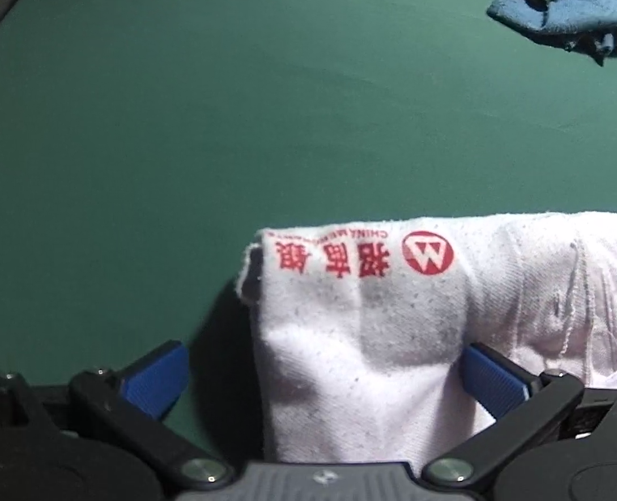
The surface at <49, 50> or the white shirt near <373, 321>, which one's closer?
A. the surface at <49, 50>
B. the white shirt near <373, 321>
B.
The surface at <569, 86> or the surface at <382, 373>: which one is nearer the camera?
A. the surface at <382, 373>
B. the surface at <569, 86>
A.
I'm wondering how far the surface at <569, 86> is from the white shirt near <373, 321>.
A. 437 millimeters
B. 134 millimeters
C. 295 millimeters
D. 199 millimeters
C.
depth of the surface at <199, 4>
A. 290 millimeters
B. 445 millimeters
A.
